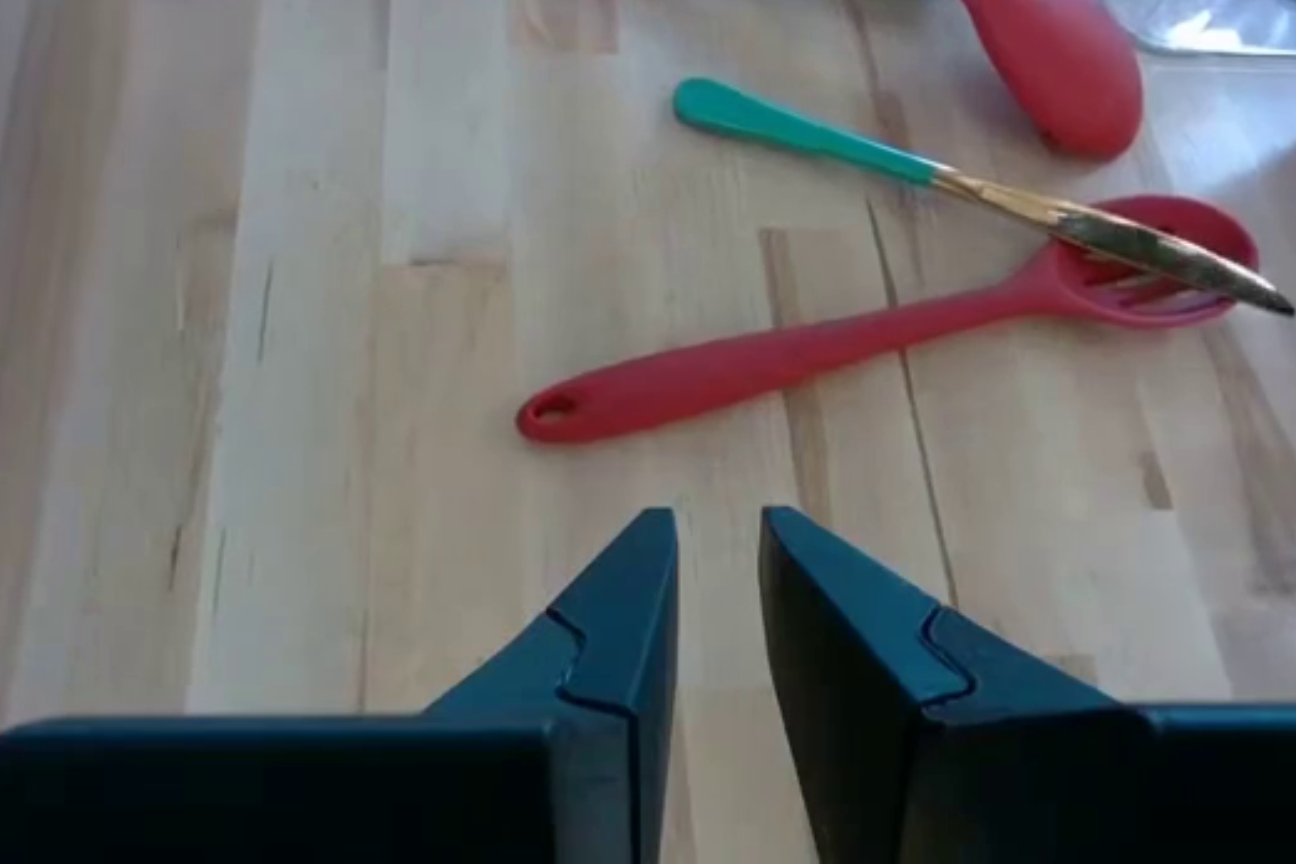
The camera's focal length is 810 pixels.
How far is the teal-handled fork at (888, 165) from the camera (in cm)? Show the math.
Actual size ≈ 22.7 cm
Edges: (673, 93), (1281, 296)
Size in the image = √((1281 − 673)² + (296 − 93)²) = 641 px
Distance = focal length × actual size ÷ size in the image = 810 × 22.7 ÷ 641 = 28.7 cm
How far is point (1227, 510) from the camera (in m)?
0.274
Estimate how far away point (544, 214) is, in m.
0.281
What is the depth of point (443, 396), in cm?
25.3
